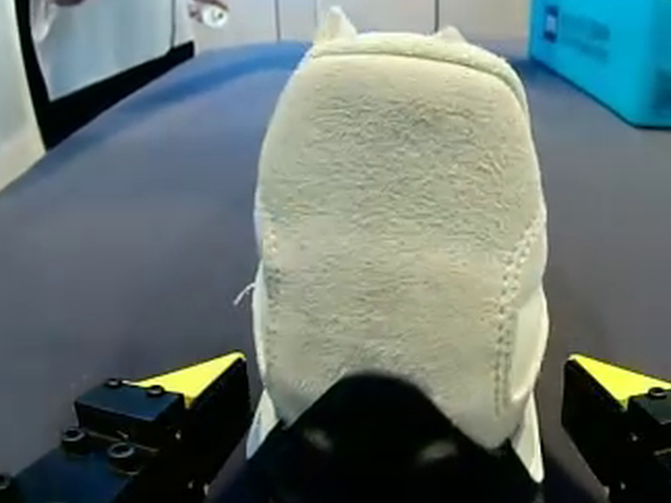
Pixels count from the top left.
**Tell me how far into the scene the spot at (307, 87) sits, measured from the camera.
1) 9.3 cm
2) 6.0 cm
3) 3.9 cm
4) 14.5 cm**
2) 6.0 cm

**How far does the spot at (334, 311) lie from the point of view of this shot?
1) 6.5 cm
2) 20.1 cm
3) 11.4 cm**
1) 6.5 cm

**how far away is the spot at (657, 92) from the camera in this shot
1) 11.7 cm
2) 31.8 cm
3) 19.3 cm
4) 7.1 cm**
2) 31.8 cm

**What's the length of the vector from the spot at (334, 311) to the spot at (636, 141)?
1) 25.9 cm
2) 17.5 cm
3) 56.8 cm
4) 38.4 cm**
4) 38.4 cm

